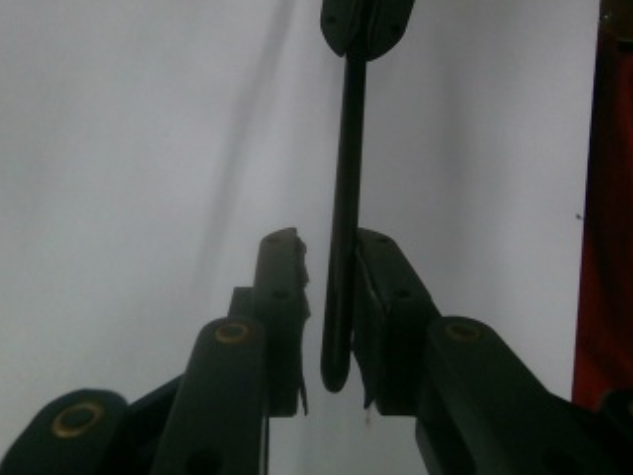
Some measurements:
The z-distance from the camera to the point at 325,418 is 14.0cm.
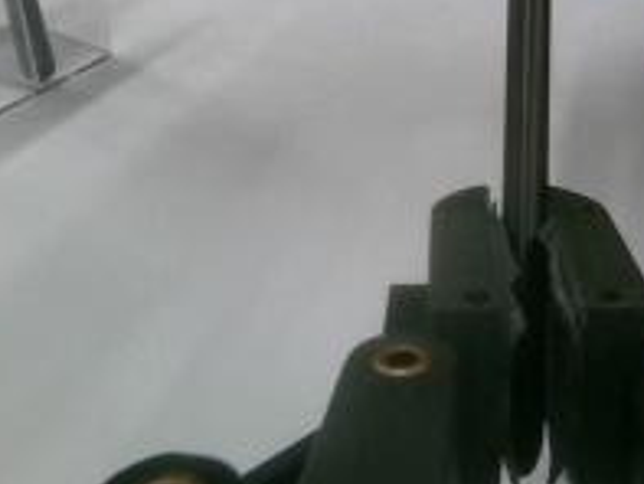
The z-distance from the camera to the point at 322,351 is 20.1cm.
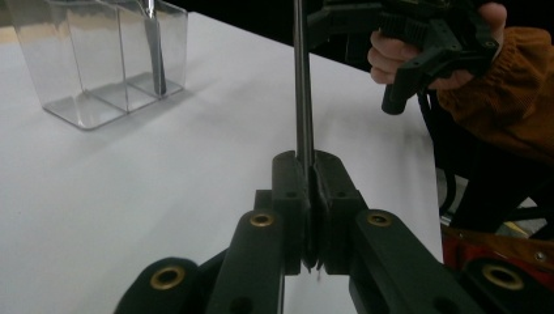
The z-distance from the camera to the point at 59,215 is 17.6cm.
